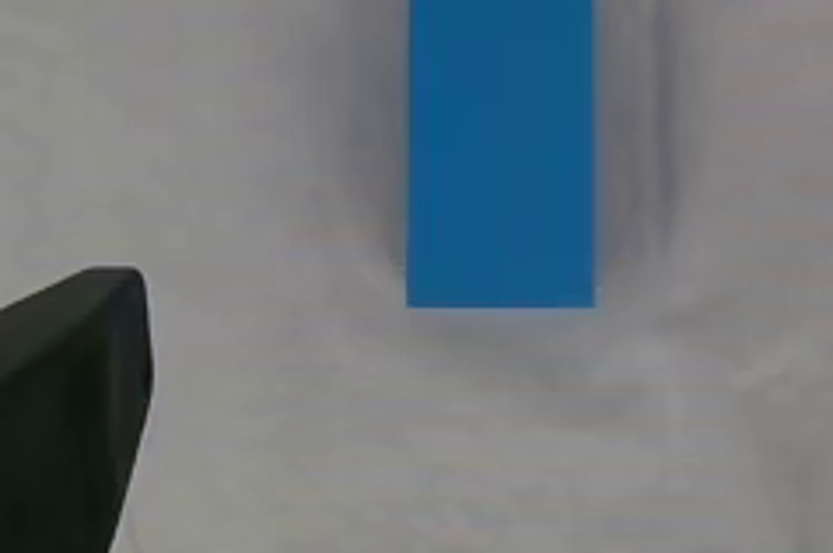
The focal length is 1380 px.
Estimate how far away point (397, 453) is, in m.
0.309
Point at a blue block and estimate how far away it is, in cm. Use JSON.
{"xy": [495, 1], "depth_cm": 29.1}
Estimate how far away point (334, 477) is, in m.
0.309
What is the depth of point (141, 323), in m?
0.107
